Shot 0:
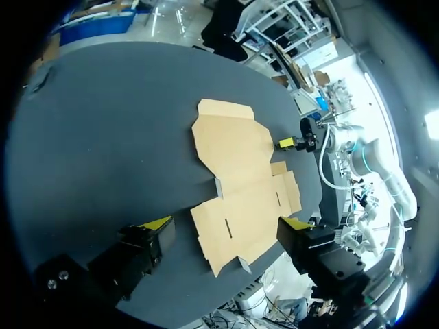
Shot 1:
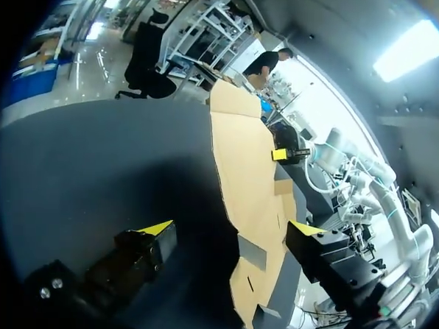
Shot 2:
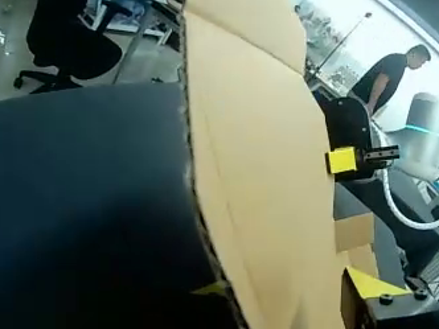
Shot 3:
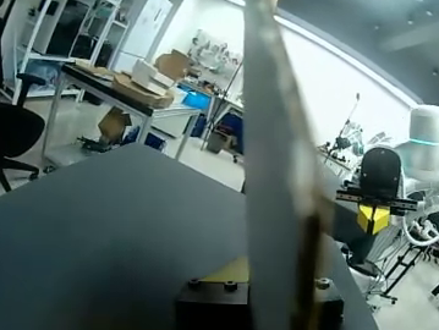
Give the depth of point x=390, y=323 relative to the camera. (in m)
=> 1.490
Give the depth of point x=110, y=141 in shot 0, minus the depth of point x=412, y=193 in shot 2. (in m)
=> -1.118
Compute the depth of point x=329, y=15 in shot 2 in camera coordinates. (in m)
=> 4.067
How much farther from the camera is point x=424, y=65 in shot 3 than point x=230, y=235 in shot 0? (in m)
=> 3.186
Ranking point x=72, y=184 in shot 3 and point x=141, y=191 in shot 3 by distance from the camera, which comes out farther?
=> point x=141, y=191 in shot 3
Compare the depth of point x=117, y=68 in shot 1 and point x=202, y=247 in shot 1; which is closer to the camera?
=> point x=202, y=247 in shot 1
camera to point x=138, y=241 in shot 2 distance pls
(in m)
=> 0.270
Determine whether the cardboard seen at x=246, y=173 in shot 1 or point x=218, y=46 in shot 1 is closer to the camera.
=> cardboard seen at x=246, y=173 in shot 1
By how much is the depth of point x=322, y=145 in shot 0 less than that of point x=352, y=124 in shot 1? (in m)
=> 2.912
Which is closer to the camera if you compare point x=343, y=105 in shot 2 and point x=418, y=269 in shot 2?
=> point x=343, y=105 in shot 2
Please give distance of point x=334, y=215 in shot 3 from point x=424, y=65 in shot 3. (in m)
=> 4.551
